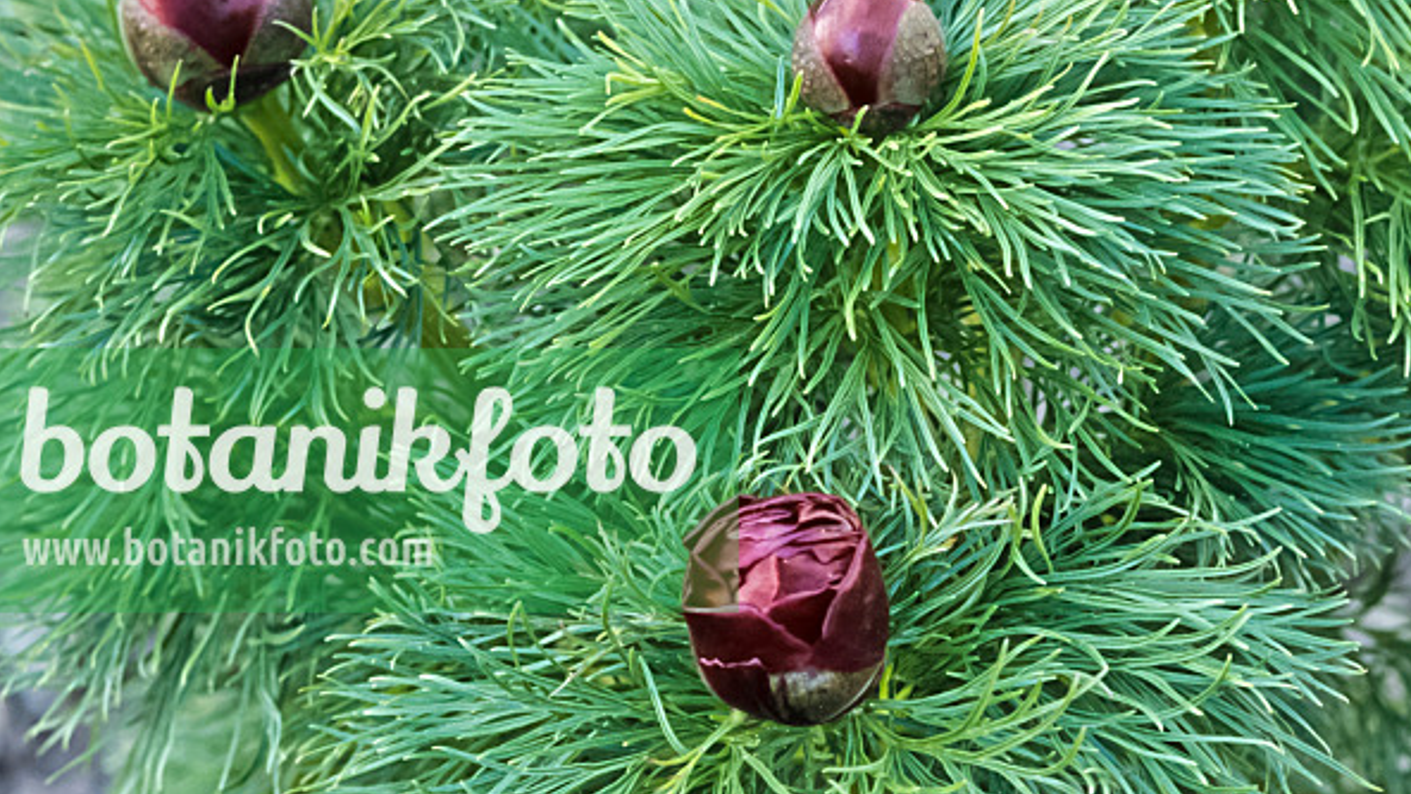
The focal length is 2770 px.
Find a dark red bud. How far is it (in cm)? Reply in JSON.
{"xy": [787, 609], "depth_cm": 27.4}
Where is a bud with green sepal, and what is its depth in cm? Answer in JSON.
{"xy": [213, 13], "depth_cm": 30.5}
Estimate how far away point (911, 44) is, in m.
0.29
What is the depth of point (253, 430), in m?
0.32
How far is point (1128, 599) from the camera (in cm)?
29.0
